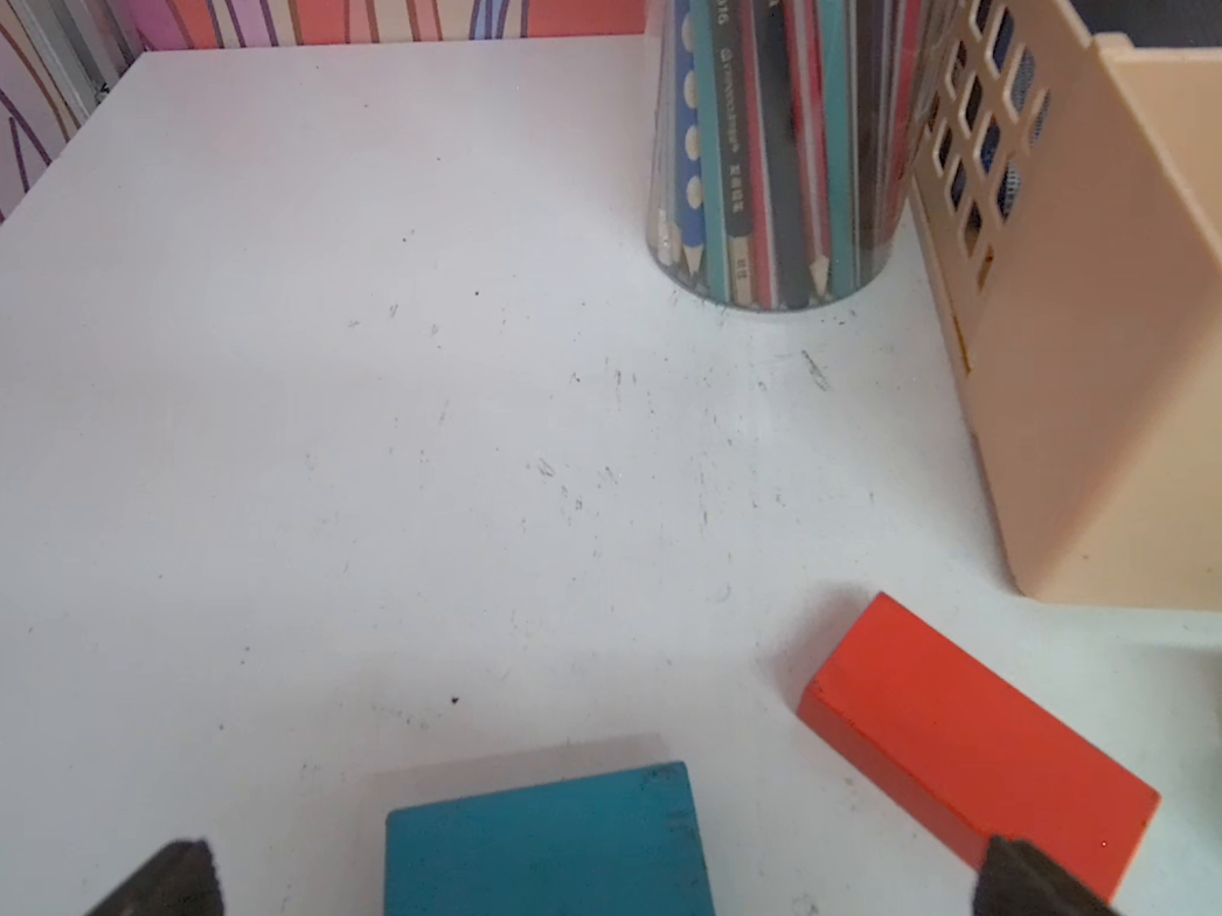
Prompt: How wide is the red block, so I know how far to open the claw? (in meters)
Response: 0.031

